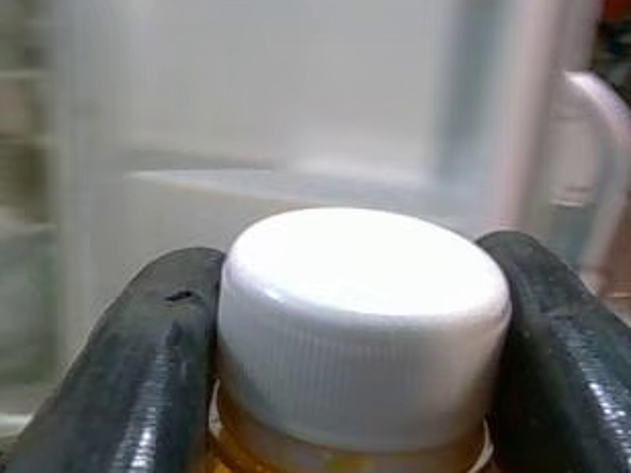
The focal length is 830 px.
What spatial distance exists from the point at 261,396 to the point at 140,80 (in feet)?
2.096

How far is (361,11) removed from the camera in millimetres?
662

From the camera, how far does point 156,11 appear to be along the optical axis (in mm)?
661

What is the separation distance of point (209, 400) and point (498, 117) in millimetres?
631

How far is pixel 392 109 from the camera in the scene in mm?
707

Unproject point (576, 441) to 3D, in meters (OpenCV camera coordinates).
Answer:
(0.020, 0.016, 0.066)

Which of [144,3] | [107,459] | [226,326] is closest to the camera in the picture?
[107,459]

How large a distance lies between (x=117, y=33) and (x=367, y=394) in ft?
2.079

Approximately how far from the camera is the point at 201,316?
81 mm

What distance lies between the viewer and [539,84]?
2.064ft

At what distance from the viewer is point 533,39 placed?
62.0cm

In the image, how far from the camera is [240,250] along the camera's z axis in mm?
84

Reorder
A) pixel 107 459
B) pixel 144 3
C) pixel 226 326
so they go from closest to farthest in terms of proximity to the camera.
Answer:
pixel 107 459 < pixel 226 326 < pixel 144 3

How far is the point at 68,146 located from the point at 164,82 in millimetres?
139

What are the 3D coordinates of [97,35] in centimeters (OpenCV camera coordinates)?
(-17.6, -16.2, 66.1)

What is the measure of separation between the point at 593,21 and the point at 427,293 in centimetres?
58.1

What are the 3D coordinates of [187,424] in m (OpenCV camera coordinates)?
(-0.010, 0.015, 0.066)

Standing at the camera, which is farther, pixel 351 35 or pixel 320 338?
pixel 351 35

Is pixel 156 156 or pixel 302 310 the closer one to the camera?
pixel 302 310

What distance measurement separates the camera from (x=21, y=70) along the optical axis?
0.870 meters

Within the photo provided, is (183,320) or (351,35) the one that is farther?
(351,35)

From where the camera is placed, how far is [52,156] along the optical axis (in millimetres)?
785
